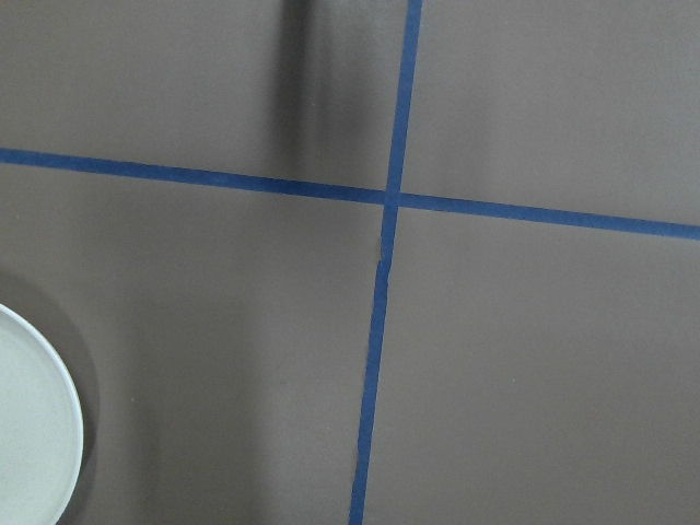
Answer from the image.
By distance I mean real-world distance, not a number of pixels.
The direct distance between pixel (547, 489) and pixel (333, 298) works out to 21.4 cm.
Along the camera's viewing axis, pixel (256, 216) is 35.3 cm out.
Pixel (284, 464) is at a depth of 36.5 cm.
Going straight from pixel (124, 54) to pixel (424, 503) covers 38.1 cm.
From the viewpoint of this photo, pixel (424, 503) is 37.1 cm away.
The real-world distance between pixel (284, 464) and pixel (256, 216) is approximately 17.9 cm.
In camera coordinates, pixel (124, 54) has a depth of 34.2 cm.
